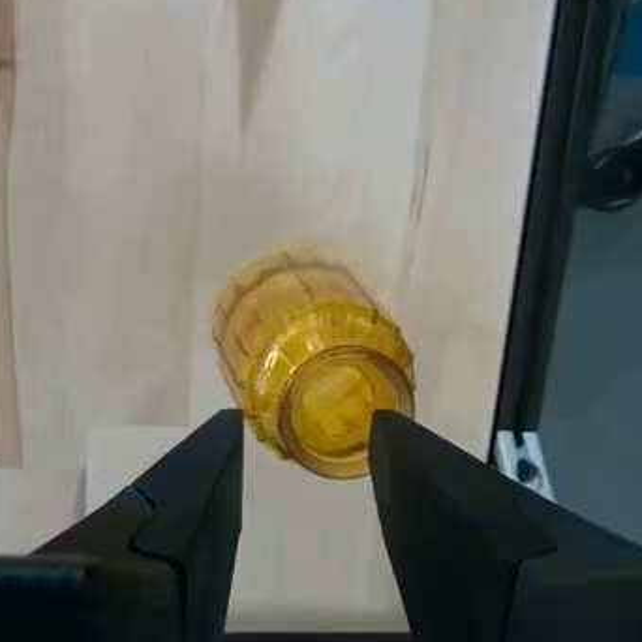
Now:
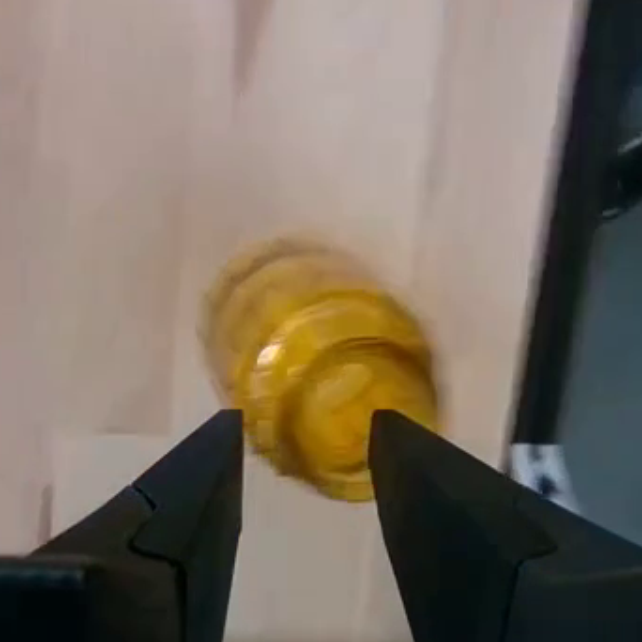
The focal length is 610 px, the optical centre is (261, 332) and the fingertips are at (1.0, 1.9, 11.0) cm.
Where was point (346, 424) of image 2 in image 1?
[340, 415]
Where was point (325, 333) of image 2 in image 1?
[318, 340]
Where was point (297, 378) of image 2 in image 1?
[296, 378]
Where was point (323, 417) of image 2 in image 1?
[320, 410]
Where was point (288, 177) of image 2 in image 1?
[289, 196]
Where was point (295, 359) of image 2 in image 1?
[294, 362]
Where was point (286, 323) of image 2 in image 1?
[286, 332]
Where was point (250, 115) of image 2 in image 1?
[256, 141]
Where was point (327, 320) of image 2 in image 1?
[320, 329]
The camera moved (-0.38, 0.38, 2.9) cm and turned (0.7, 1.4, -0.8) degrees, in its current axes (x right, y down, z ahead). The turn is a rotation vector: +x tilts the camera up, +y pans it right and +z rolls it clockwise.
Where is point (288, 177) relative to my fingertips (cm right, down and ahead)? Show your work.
Same point in image 1: (289, 196)
Lens distortion: small
Without the rotation = (289, 196) rotated by (-0.7, -1.4, 0.8) degrees = (276, 204)
Shift in y = 204 − 177 = 27 px
Pixels from centre = 204 − 332 = -128 px
Depth = (focal length × move down − pixels from centre × move ahead) ÷ shift = (610 × 0.38 − (-128) × 2.9) ÷ 27 = (231.8 − (-371.2)) ÷ 27 = 603 ÷ 27 = 22.3 cm
Right of the camera = (x − centre x) × depth ÷ focal length = (288 − 261) × 22.3 ÷ 610 = 1.0 cm
Down from the camera = (y − centre y) × depth ÷ focal length = (177 − 332) × 22.3 ÷ 610 = -5.7 cm
From the fingertips = (right, down, depth) − fingertips = (1.0, -5.7, 22.3) − (1.0, 1.9, 11.0) = (0.0, -7.6, 11.3) cm
Is that point where the fingertips would close? no
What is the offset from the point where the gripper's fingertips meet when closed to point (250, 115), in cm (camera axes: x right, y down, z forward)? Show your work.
Same point in image 1: (256, 141)
Lens distortion: small
Without the rotation = (256, 141) rotated by (-0.7, -1.4, 0.8) degrees = (244, 149)
Shift in y = 149 − 115 = 34 px
Pixels from centre = 149 − 332 = -183 px
Depth = (focal length × move down − pixels from centre × move ahead) ÷ shift = (610 × 0.38 − (-183) × 2.9) ÷ 34 = (231.8 − (-530.7)) ÷ 34 = 762.5 ÷ 34 = 22.4 cm
Right of the camera = (x − centre x) × depth ÷ focal length = (250 − 261) × 22.4 ÷ 610 = -0.4 cm
Down from the camera = (y − centre y) × depth ÷ focal length = (115 − 332) × 22.4 ÷ 610 = -8.0 cm
From the fingertips = (right, down, depth) − fingertips = (-0.4, -8.0, 22.4) − (1.0, 1.9, 11.0) = (-1.4, -9.9, 11.4) cm
Is that point where the fingertips would close? no
